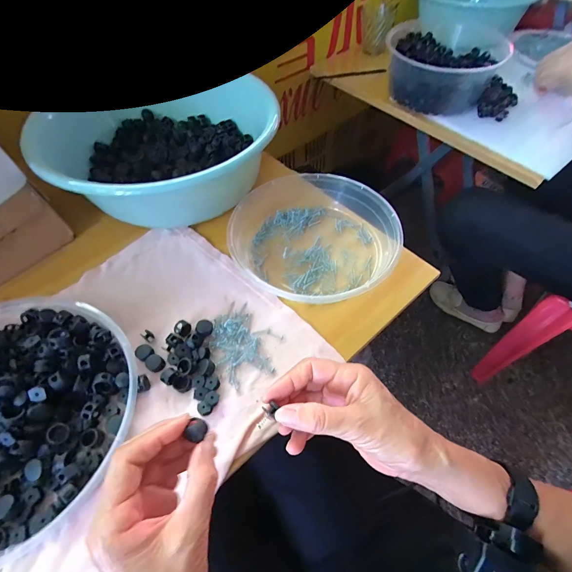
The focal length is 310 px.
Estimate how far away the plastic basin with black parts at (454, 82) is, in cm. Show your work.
Endpoints: (386, 46), (512, 46)
True size ~ 26.1 cm
Size in pixels = 512 - 386 = 126 px
Depth = focal length * true size / size in pixels = 310 * 26.1 / 126 = 64.2 cm
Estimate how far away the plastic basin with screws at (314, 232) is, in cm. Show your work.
Endpoints: (226, 238), (403, 238)
True size ~ 22.4 cm
Size in pixels = 403 - 226 = 177 px
Depth = focal length * true size / size in pixels = 310 * 22.4 / 177 = 39.2 cm
